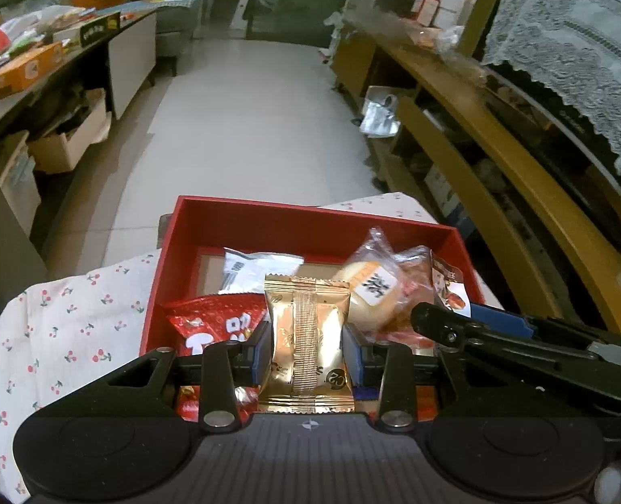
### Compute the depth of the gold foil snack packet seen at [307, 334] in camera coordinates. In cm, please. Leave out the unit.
15.1

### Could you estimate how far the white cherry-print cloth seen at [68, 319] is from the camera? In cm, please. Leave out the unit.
21.0

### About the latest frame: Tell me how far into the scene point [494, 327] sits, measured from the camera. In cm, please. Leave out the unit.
16.6

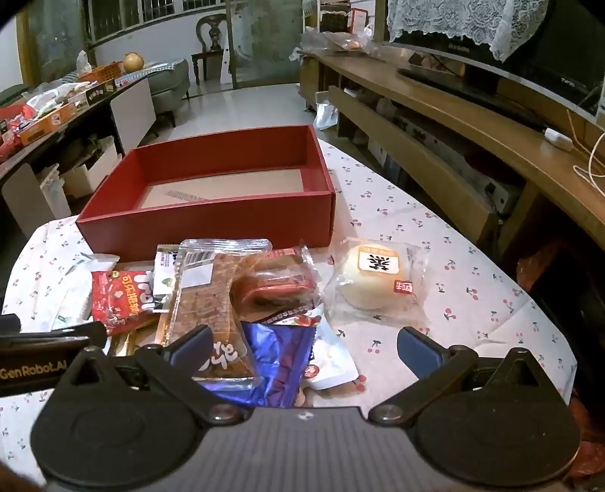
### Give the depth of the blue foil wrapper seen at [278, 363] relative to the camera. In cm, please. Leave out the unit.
18.9

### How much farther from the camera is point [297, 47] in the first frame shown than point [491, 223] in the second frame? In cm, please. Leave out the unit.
163.0

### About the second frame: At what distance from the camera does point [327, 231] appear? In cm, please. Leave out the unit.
28.2

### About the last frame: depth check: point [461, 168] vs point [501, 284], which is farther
point [461, 168]

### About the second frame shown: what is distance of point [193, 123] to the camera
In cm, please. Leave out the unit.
149.2

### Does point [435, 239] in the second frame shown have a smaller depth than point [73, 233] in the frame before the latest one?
yes

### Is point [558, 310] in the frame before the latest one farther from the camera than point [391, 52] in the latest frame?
no

